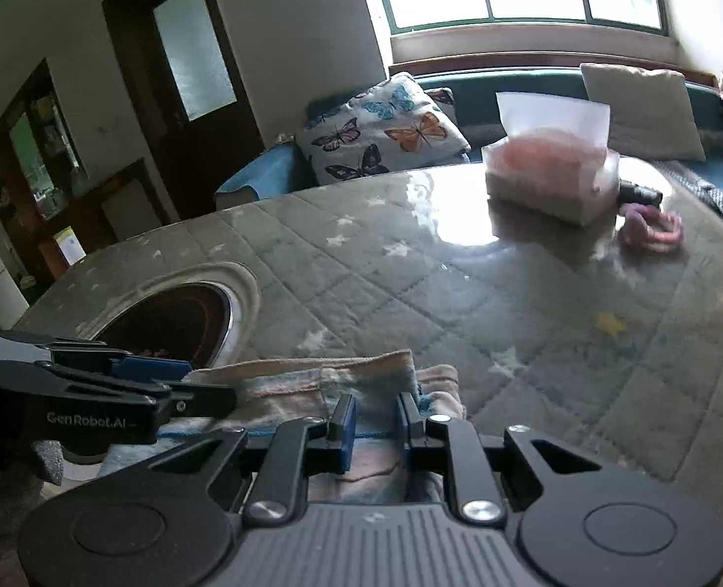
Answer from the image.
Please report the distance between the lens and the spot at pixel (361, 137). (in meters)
1.40 m from the camera.
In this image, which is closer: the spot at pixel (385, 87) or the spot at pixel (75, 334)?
The spot at pixel (75, 334), I think.
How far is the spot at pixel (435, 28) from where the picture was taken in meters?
I'd estimate 1.89 m.
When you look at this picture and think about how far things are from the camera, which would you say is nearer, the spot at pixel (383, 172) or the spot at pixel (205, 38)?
The spot at pixel (383, 172) is in front.
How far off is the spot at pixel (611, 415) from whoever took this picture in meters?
Estimated at 0.15 m.
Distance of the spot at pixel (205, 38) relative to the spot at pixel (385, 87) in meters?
About 1.54 m apart.
